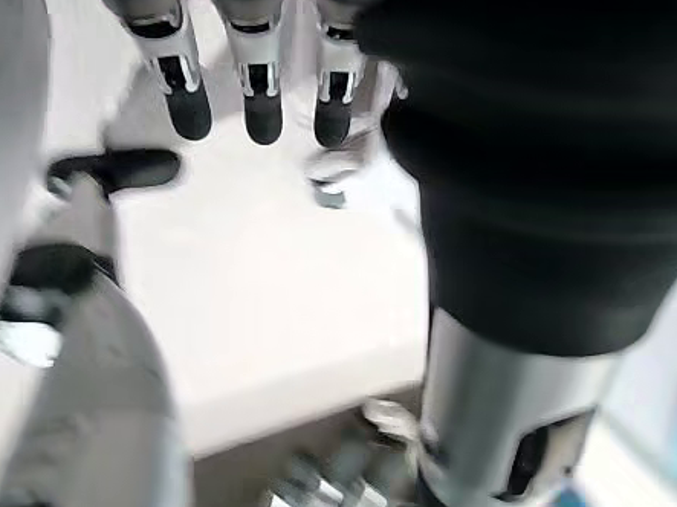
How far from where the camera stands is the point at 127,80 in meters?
0.663

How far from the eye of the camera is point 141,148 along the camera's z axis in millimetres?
714

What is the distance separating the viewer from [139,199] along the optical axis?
2.476 ft

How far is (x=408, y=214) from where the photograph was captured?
69.4cm

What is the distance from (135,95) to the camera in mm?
675

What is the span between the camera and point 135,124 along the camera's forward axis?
0.694 m

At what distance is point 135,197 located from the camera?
75.0cm

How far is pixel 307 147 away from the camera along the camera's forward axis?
0.839 meters
